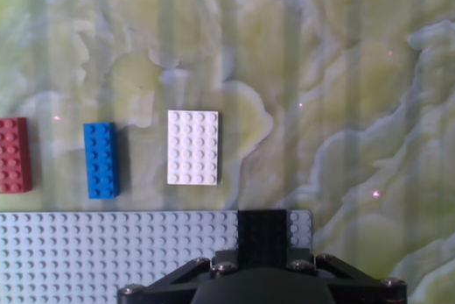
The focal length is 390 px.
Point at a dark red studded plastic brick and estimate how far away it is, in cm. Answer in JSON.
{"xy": [11, 155], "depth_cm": 24.7}
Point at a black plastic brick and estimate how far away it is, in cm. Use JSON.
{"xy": [262, 236], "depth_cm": 24.7}
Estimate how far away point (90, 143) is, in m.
0.245
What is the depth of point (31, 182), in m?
0.257
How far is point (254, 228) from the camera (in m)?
0.250
